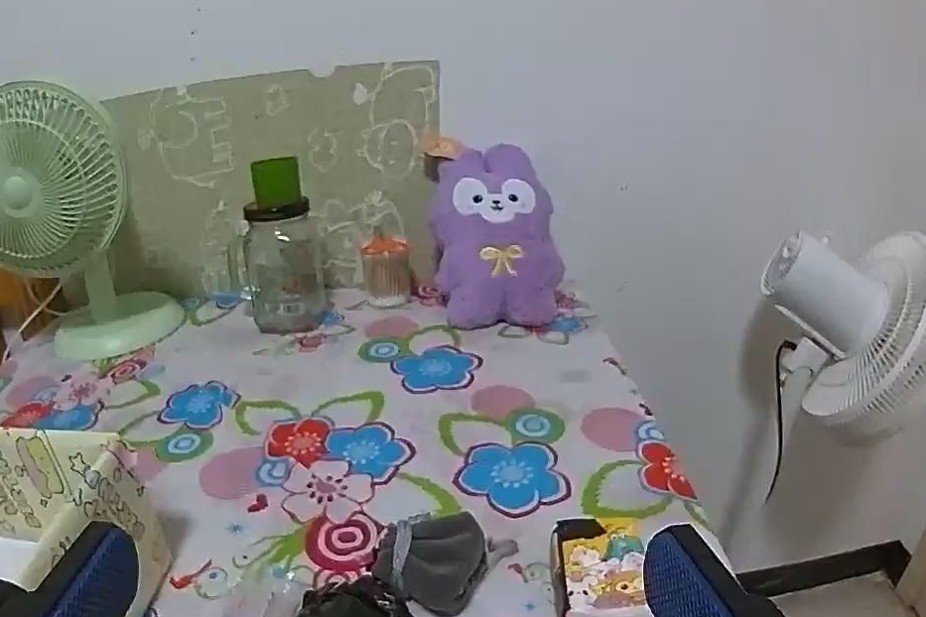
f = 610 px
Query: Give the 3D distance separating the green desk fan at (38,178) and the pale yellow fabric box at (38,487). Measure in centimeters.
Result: 34 centimeters
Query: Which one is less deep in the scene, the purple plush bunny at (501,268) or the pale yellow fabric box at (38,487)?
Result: the pale yellow fabric box
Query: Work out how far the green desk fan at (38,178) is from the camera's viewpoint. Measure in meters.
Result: 0.51 meters
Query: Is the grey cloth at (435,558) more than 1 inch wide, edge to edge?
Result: yep
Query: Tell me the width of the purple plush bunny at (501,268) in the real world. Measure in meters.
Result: 0.12 meters
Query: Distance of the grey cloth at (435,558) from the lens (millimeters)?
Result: 306 millimeters
